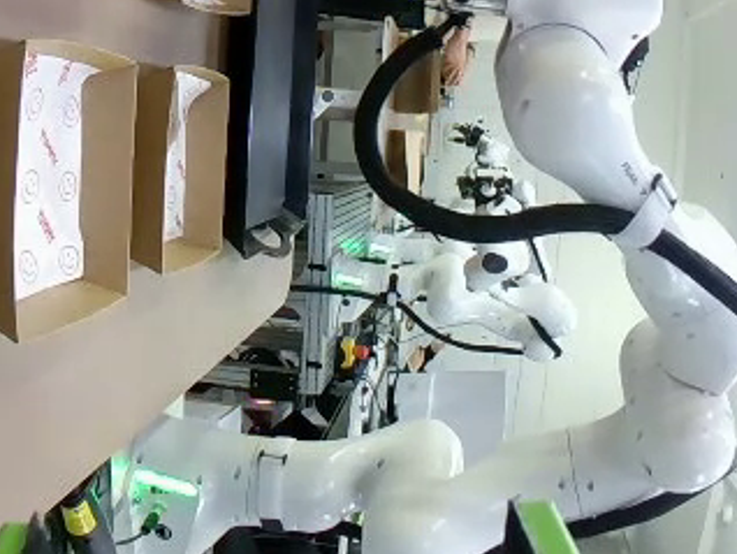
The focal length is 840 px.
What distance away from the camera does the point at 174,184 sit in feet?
2.117

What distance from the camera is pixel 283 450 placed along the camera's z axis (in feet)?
3.322

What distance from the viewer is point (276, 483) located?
3.225 ft

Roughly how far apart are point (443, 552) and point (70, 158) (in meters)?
0.618

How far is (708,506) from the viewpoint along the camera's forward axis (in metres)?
4.259

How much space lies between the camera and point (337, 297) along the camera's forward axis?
2.714 metres

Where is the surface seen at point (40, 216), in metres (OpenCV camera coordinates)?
(-0.181, -0.033, 0.441)

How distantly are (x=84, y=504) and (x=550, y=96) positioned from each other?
0.575m

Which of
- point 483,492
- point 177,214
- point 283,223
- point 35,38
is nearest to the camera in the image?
point 35,38

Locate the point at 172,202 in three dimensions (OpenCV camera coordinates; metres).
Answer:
(-0.154, -0.058, 0.649)

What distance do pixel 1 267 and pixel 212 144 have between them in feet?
1.136

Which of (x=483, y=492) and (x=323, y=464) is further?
(x=323, y=464)

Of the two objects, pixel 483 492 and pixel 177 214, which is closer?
pixel 177 214

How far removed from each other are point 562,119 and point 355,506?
595 millimetres

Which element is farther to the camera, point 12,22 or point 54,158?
point 54,158

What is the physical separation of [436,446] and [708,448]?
1.231 feet

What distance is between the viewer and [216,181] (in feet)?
2.347

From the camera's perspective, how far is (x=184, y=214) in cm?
67.8

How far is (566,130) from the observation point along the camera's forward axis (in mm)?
589

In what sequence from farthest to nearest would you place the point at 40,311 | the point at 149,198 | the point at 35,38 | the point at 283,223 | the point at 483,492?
the point at 283,223 → the point at 483,492 → the point at 149,198 → the point at 40,311 → the point at 35,38

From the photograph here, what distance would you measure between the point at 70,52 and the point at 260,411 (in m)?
2.505

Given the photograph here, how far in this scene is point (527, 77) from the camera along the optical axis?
602 millimetres

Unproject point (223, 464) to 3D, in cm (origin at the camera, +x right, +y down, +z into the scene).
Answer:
(-17.2, 22.7, 98.4)
